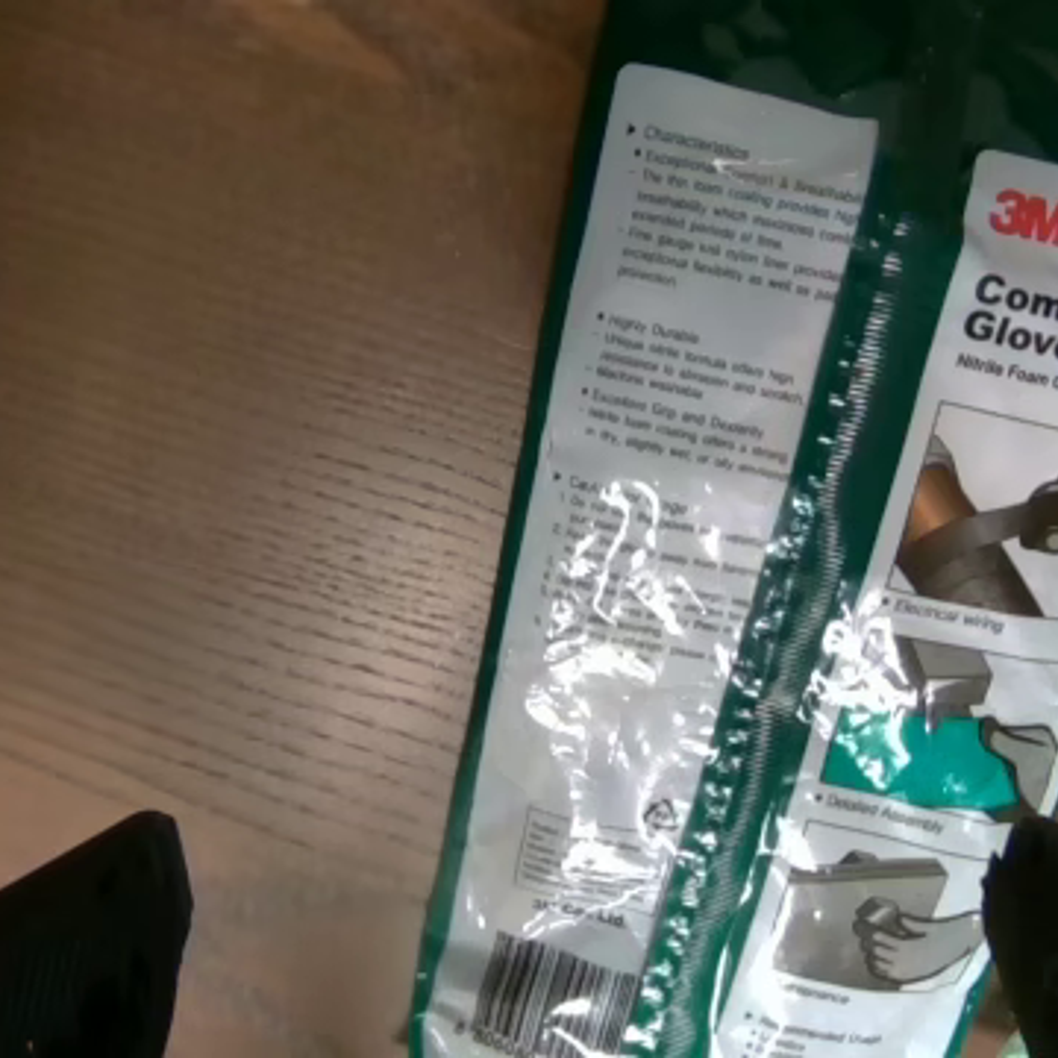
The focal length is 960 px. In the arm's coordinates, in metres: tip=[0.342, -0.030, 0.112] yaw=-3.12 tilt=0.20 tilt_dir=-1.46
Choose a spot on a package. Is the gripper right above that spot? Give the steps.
Package: at (936, 207)
Spot straight below the gripper: (587, 560)
Error right in the image: about 0.065 m
Error up in the image: about 0.072 m
Image right, in the arm's axes = (cos(yaw), sin(yaw)) = (cos(-3.12), sin(-3.12)) = (-1.000, -0.022)
Image up, in the arm's axes = (-sin(yaw), cos(yaw)) = (0.022, -1.000)
Move = error right * image right + error up * image up = 0.065 * (-1.000, -0.022) + 0.072 * (0.022, -1.000) = (-0.063, -0.073) m
New position = tip + move = (0.342, -0.030) + (-0.063, -0.073) = (0.279, -0.103) m
Distance to move = sqrt((-0.063)^2 + (-0.073)^2) = 0.096 m
Lined up (within 0.02 m)? 0.096 >= 0.02, so no
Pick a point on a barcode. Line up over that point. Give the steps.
Barcode: at (551, 1000)
Spot straight below the gripper: (587, 560)
Error right in the image: about -0.007 m
Error up in the image: about -0.110 m
Image right, in the arm's axes = (cos(yaw), sin(yaw)) = (cos(-3.12), sin(-3.12)) = (-1.000, -0.022)
Image up, in the arm's axes = (-sin(yaw), cos(yaw)) = (0.022, -1.000)
Move = error right * image right + error up * image up = -0.007 * (-1.000, -0.022) + (-0.110) * (0.022, -1.000) = (0.005, 0.110) m
New position = tip + move = (0.342, -0.030) + (0.005, 0.110) = (0.347, 0.080) m
Distance to move = sqrt(0.005^2 + 0.110^2) = 0.110 m
Lined up before the move (within 0.02 m)? 0.110 >= 0.02, so no
